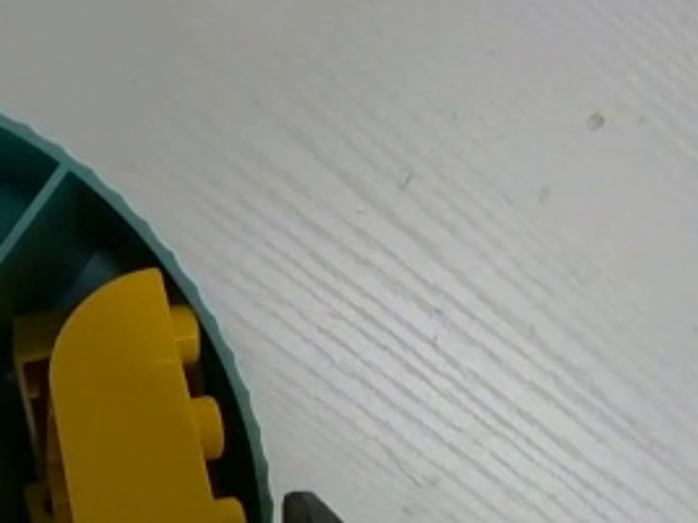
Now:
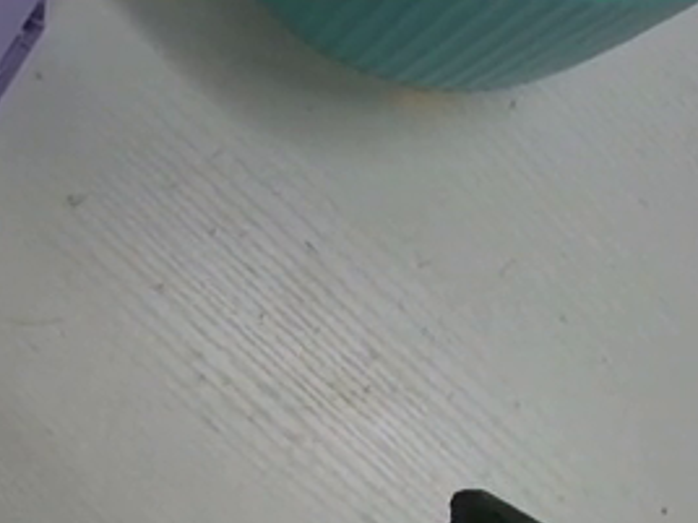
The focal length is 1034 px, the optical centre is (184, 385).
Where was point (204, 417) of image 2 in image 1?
out of view
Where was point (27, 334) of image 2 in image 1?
out of view
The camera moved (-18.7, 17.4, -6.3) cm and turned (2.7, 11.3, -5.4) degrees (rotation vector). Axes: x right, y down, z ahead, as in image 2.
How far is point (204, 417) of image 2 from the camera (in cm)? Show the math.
Same point in image 1: out of view, so can't triangulate
Depth by eye ≈ 28.4 cm
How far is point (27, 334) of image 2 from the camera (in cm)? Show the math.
Same point in image 1: out of view, so can't triangulate
Depth by eye ≈ 27.7 cm
